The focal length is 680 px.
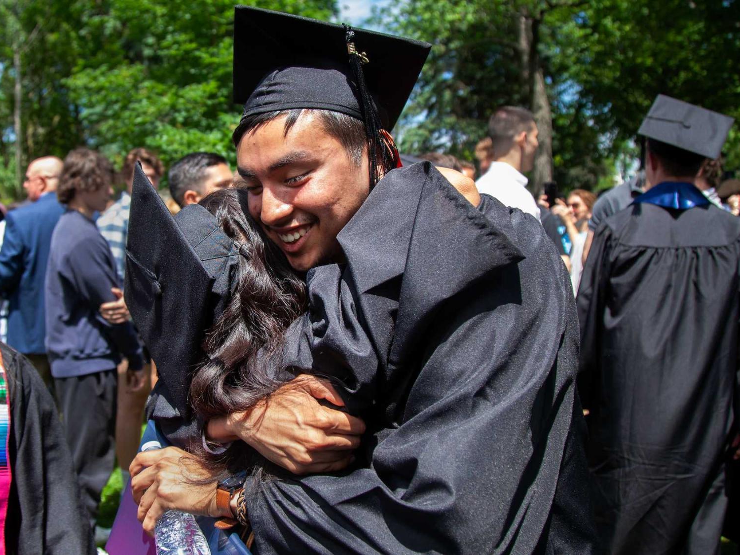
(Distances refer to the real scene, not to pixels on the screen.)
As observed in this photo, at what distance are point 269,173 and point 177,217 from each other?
1.08 feet

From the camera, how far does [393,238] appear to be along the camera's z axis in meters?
1.30

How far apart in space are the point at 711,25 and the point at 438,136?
716 centimetres

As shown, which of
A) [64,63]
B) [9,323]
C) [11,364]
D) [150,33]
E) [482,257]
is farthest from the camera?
[64,63]

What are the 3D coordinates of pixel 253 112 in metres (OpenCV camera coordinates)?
(-0.27, -0.38, 1.57)

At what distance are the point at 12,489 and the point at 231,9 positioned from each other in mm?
6109

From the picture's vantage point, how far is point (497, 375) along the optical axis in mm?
1257

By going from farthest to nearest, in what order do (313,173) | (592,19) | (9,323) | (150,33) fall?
1. (592,19)
2. (150,33)
3. (9,323)
4. (313,173)

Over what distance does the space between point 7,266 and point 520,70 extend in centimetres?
1678

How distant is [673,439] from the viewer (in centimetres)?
320

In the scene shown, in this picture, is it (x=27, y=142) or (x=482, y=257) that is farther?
(x=27, y=142)

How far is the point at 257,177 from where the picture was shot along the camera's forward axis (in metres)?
1.53

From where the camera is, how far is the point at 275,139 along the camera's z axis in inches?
58.8

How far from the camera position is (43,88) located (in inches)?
1183

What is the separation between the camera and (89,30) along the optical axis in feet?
55.1

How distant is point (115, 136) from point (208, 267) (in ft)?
25.3

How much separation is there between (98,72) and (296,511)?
899cm

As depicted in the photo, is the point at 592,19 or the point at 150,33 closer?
the point at 150,33

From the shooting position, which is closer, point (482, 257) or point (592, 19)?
point (482, 257)

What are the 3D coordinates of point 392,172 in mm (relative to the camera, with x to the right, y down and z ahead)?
(46, -212, 1379)

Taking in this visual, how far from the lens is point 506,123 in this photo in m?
4.46

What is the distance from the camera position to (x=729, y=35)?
16.7 meters

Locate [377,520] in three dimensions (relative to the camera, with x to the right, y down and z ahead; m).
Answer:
(0.01, 0.44, 1.24)
